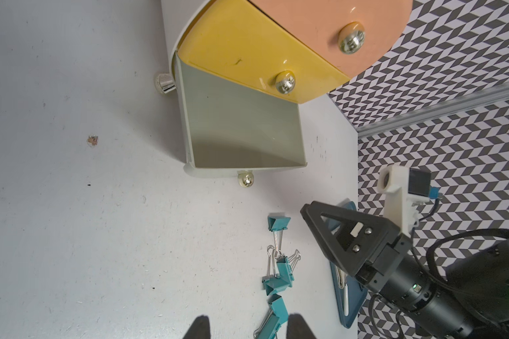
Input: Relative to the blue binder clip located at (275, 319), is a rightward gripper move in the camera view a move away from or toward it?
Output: Toward
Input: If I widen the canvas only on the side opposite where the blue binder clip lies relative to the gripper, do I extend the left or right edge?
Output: Left
